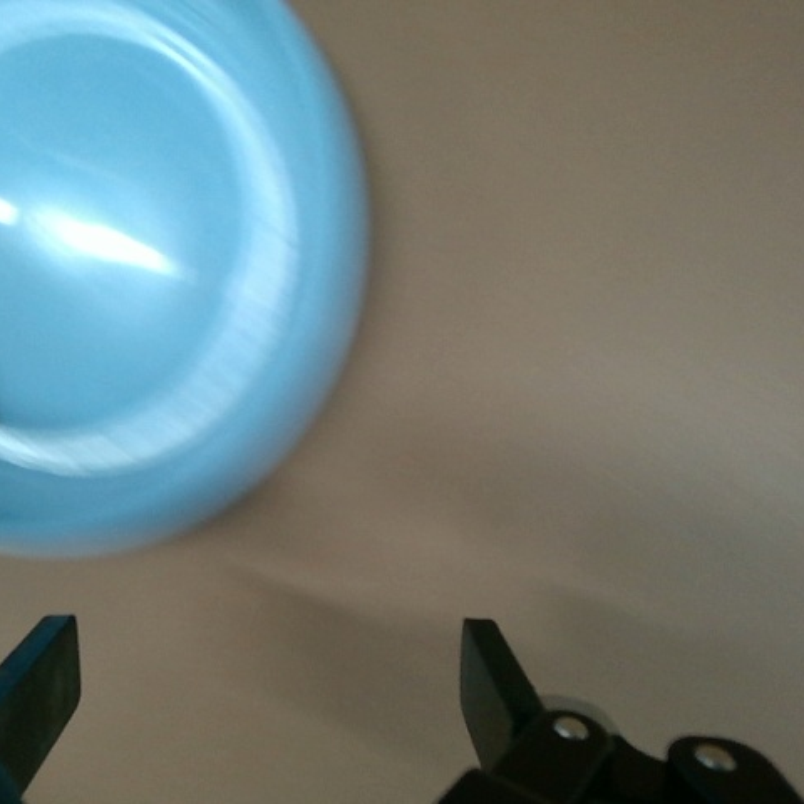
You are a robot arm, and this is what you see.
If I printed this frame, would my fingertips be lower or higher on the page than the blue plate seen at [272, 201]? lower
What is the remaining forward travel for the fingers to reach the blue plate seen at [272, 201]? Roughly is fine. 0.05 m
